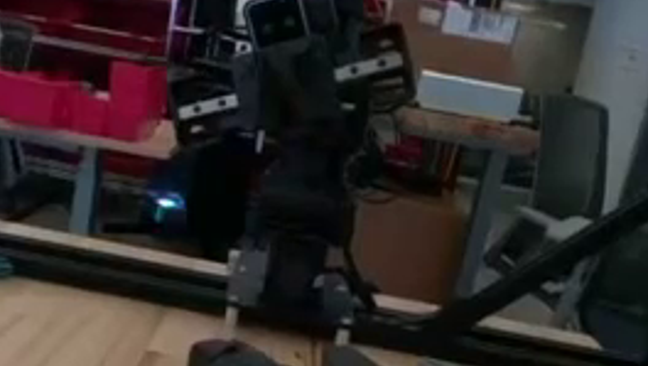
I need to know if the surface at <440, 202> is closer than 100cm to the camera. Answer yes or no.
no
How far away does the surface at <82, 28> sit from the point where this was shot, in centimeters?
362.4cm
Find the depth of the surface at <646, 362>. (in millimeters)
793mm
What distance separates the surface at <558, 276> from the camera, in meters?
0.759m
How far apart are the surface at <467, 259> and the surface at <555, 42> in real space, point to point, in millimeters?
2875mm
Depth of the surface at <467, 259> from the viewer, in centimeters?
242.8cm
